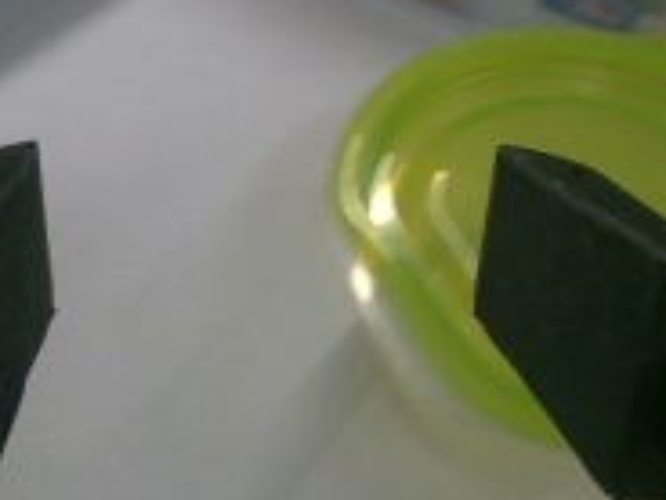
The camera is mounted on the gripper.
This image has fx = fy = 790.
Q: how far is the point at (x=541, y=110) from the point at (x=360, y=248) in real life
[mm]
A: 62 mm
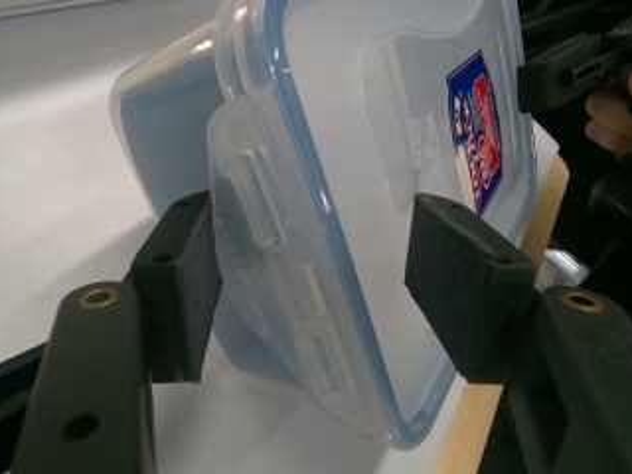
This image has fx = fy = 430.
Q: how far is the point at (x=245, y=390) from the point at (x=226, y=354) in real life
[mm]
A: 15 mm
